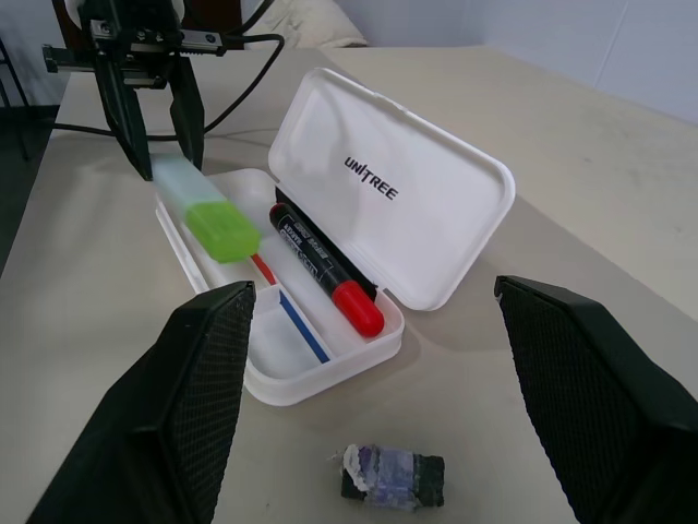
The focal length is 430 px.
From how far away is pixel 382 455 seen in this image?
5.89 inches

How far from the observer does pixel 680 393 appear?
0.06 m

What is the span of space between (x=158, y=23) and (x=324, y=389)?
222 mm

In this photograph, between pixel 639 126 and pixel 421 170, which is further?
pixel 639 126

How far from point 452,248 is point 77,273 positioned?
0.20 m

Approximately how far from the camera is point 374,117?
0.769 ft

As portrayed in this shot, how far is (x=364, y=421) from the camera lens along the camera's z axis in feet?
0.58

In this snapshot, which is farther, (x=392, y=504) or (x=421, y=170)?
(x=421, y=170)

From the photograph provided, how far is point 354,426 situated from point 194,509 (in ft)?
0.38

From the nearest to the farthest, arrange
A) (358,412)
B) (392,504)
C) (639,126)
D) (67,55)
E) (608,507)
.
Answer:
(608,507)
(392,504)
(358,412)
(67,55)
(639,126)

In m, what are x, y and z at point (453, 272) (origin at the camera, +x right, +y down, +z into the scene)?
(0.049, 0.003, 0.195)

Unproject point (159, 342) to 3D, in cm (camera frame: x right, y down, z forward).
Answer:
(-2.9, 1.2, 6.9)

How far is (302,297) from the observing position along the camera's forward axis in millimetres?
226

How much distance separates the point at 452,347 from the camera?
20.7 centimetres

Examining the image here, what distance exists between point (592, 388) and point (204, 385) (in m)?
0.06

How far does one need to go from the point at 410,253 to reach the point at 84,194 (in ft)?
0.73

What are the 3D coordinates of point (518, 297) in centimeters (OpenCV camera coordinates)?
(3.7, 0.7, 9.2)

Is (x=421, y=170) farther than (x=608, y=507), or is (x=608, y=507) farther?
(x=421, y=170)

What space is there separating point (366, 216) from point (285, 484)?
13.5 cm

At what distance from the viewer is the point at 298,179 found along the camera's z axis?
273mm

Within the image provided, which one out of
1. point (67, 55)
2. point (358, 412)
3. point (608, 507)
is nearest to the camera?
point (608, 507)

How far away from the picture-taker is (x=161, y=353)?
6.7 centimetres

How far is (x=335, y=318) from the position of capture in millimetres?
215
